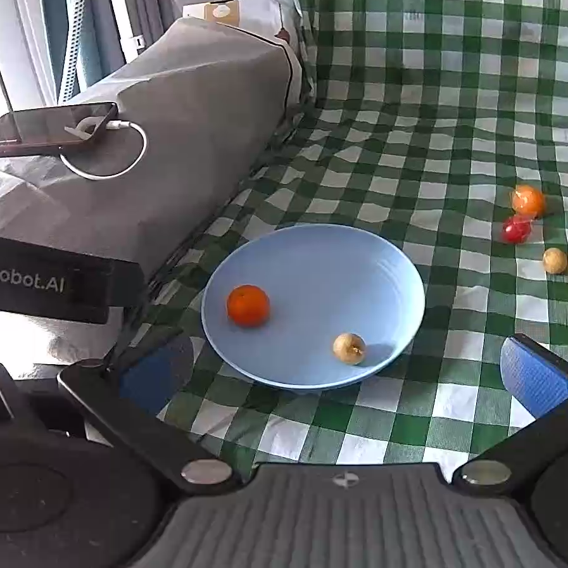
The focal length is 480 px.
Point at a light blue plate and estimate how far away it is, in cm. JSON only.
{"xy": [329, 281], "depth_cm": 44.0}
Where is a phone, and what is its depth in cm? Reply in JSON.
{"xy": [34, 130], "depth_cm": 37.5}
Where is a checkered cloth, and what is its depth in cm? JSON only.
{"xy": [505, 21], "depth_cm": 63.1}
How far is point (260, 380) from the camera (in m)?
0.33
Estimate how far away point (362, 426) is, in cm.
32.8
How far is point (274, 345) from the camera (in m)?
0.39
